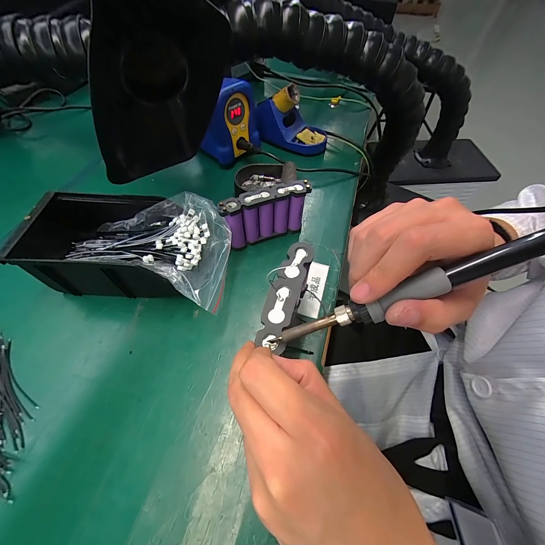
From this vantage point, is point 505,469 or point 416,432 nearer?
point 505,469

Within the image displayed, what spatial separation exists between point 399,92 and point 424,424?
1.864 feet

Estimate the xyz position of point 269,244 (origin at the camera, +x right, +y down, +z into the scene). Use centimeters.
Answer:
(-0.4, -4.0, 36.6)

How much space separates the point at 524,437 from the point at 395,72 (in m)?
0.580

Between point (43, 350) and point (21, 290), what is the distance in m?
0.097

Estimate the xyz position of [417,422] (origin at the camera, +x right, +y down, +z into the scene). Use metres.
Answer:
(0.196, 0.202, 0.342)

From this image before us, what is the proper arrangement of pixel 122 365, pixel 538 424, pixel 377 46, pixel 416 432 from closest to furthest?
pixel 538 424
pixel 122 365
pixel 416 432
pixel 377 46

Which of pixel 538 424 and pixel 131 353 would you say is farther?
pixel 131 353

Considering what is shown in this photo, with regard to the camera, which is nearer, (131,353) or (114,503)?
(114,503)

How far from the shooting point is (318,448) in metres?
0.103

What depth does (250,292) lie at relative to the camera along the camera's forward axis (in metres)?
0.318

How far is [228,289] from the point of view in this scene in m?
0.324

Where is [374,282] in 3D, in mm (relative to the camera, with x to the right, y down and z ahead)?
(59, 6, 146)

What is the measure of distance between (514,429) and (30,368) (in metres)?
0.464

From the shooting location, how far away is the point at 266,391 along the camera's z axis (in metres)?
0.121

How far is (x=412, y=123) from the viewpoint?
562mm

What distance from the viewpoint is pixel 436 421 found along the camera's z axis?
1.091 feet

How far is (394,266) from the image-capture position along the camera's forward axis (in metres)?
0.142

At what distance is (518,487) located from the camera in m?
0.203

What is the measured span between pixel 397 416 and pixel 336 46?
2.003 ft

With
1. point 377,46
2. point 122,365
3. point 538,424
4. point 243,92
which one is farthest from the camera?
point 377,46

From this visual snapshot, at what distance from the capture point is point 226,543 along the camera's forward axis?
0.642 feet

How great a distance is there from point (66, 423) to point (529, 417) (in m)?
0.408
